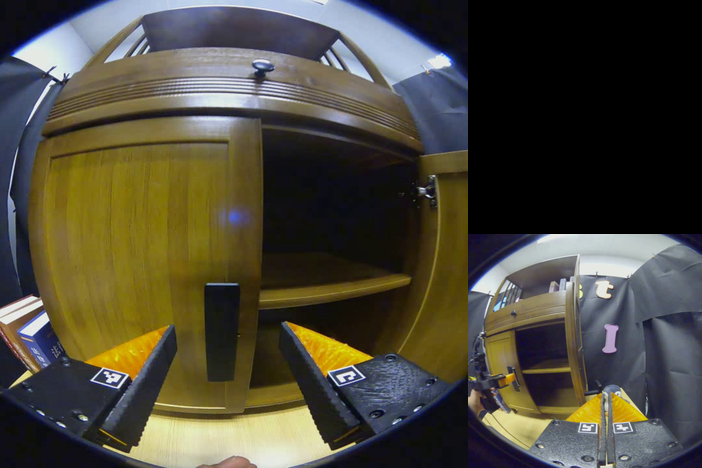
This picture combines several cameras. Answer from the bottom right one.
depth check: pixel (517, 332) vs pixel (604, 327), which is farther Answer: pixel (604, 327)
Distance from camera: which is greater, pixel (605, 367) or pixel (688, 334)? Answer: pixel (605, 367)
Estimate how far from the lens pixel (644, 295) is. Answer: 27.3 in
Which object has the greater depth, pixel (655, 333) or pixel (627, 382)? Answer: pixel (627, 382)
